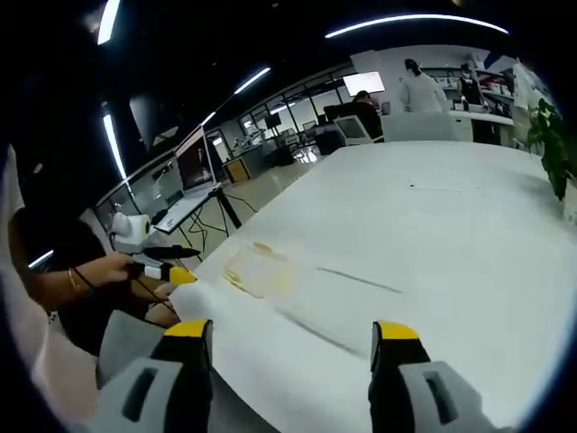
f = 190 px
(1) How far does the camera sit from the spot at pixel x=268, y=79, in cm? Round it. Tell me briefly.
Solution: Along the camera's viewing axis, the spot at pixel x=268, y=79 is 425 centimeters out.
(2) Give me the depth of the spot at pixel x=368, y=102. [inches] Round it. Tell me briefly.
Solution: The depth of the spot at pixel x=368, y=102 is 68 inches.
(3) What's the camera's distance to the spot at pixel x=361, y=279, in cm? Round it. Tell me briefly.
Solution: The estimated depth of the spot at pixel x=361, y=279 from the camera is 28 centimeters.
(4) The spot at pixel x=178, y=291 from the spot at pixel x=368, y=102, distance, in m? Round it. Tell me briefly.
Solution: Between the spot at pixel x=178, y=291 and the spot at pixel x=368, y=102, the distance is 2.46 meters.
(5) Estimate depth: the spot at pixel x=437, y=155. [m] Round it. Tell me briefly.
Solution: Relative to the camera, the spot at pixel x=437, y=155 sits at a depth of 0.53 meters.
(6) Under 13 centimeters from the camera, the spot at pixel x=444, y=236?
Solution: no
